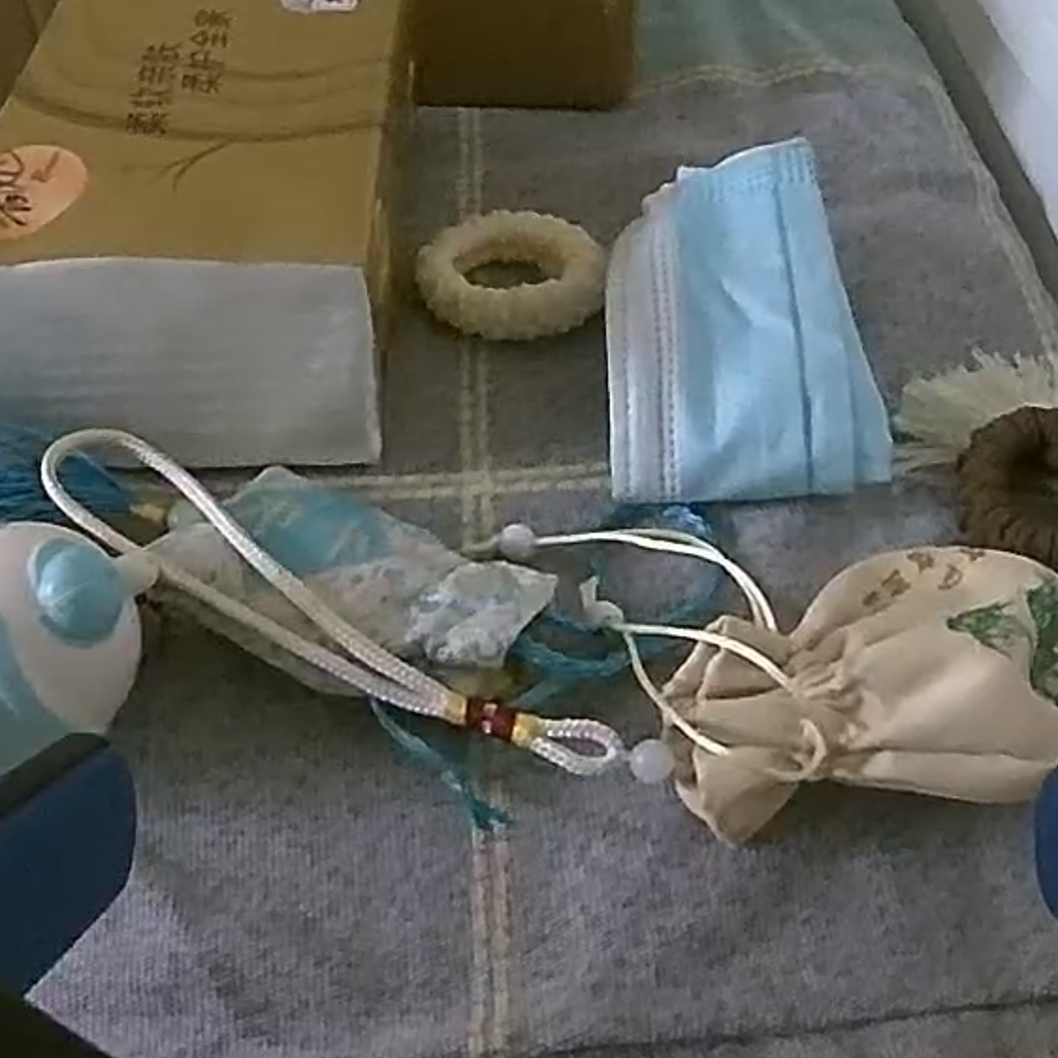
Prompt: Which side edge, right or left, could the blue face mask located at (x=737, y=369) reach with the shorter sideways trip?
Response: Right

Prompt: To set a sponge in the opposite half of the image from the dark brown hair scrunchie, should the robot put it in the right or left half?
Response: Left

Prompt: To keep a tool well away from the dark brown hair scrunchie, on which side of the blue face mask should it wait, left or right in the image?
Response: Left

